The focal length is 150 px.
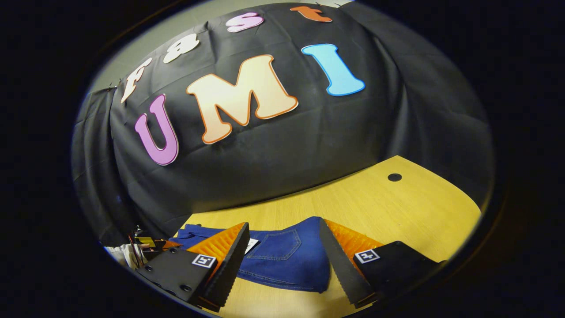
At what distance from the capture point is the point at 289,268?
20.9 centimetres

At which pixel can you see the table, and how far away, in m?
(397, 211), 0.277 m

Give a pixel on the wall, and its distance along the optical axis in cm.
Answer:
(287, 149), 52.0 cm

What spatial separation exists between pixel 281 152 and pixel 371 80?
1.734ft

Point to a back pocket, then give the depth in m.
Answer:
(276, 245), 0.297 m

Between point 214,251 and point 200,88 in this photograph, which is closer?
point 214,251

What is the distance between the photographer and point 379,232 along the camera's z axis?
25.0cm

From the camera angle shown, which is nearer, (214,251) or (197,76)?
(214,251)

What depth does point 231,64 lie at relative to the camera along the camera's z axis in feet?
1.359

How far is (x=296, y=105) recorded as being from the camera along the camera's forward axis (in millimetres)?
474

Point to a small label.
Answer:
(251, 245)

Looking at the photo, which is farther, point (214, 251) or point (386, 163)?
point (386, 163)

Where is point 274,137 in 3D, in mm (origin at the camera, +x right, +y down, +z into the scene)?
(-30, -102, 503)

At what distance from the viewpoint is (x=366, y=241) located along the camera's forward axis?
86 mm

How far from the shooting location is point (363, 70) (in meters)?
0.408

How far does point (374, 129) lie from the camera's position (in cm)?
49.0

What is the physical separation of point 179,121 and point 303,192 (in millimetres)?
625

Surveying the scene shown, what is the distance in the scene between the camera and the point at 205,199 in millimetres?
604

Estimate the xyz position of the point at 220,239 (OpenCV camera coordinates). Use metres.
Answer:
(-0.057, 0.079, 0.102)

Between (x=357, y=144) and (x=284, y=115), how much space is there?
12.50 inches

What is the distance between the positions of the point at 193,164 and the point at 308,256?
563 mm
